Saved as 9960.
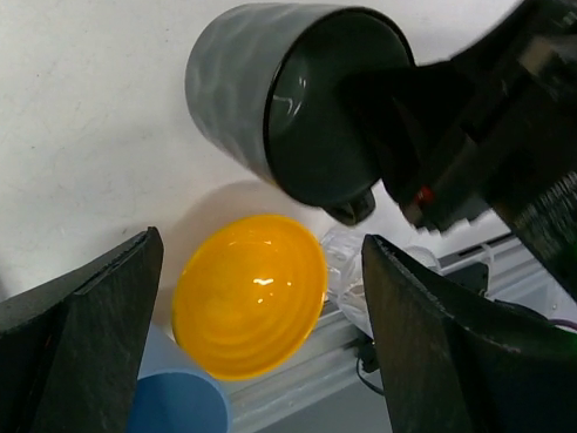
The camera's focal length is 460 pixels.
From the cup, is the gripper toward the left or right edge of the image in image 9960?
right
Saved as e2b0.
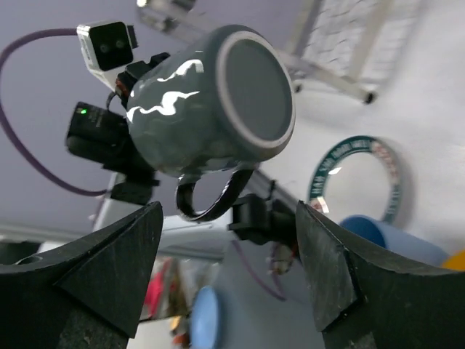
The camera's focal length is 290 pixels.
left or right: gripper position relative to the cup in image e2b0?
left
